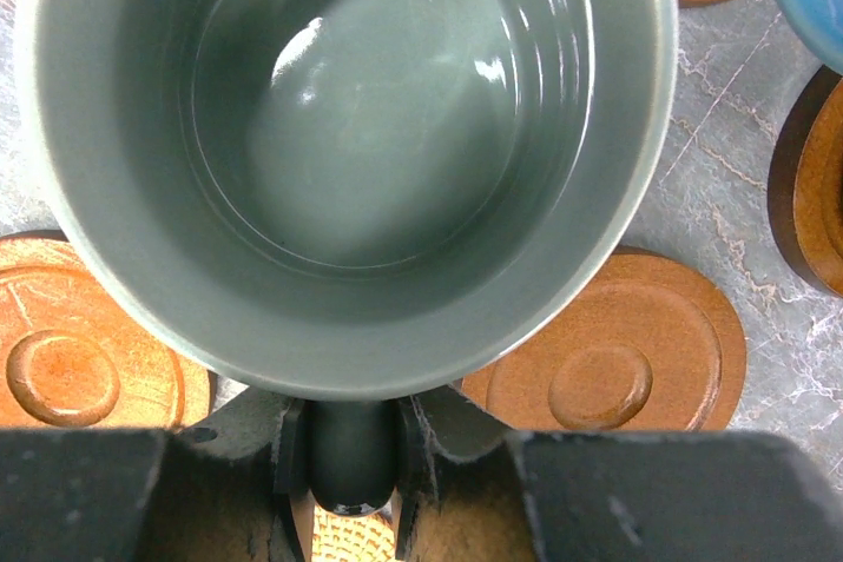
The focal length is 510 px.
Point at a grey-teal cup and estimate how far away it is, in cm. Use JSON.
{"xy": [342, 170], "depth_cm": 15.5}
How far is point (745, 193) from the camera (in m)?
0.18
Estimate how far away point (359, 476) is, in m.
0.10
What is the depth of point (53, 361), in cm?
18.6
